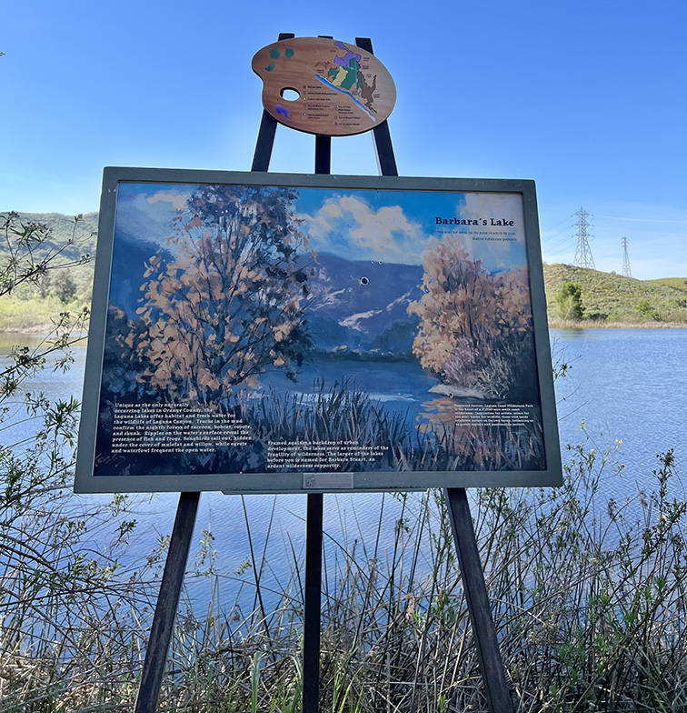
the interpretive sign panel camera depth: 112.4cm
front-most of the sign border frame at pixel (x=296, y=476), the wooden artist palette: the sign border frame
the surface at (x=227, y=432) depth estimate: 107.3cm
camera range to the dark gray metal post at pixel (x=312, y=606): 118.5cm
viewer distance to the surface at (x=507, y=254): 118.8cm
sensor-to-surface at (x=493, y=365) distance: 114.5cm
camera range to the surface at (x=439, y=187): 118.9cm
